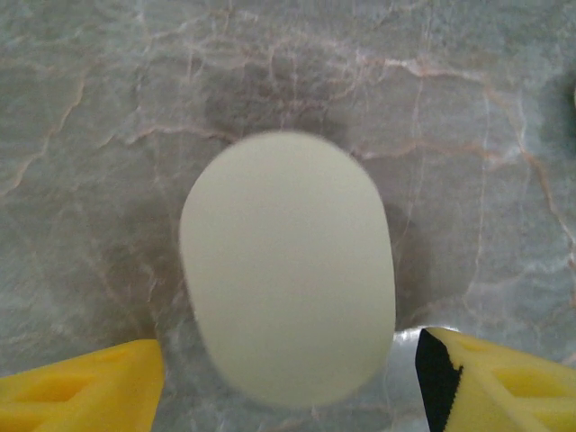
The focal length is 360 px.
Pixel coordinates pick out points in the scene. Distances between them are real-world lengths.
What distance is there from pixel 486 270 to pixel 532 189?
0.024 meters

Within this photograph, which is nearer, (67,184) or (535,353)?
(67,184)

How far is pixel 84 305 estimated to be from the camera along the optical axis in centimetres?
9.5

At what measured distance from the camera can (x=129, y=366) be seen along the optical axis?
0.247 feet

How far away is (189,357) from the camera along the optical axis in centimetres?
10.1

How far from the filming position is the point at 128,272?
0.093 metres

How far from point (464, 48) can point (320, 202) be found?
5.3cm

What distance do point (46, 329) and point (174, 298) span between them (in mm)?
37

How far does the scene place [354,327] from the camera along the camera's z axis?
0.073 metres

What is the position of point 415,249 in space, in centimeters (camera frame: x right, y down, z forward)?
(3.5, 0.9, 9.5)

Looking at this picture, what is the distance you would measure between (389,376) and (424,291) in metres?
0.029

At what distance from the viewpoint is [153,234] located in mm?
90

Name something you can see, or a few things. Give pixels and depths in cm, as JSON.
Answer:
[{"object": "shut pale case", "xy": [286, 279], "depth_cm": 6.9}]

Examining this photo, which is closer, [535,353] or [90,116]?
[90,116]

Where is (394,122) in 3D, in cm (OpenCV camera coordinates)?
(2.7, -2.3, 8.6)

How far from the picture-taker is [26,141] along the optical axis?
0.082m

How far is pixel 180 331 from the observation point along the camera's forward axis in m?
0.098
